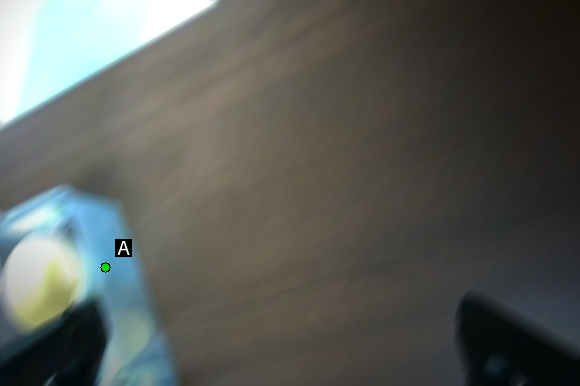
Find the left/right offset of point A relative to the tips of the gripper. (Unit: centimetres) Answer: left: 20.4 cm
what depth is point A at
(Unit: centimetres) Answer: 41.4 cm
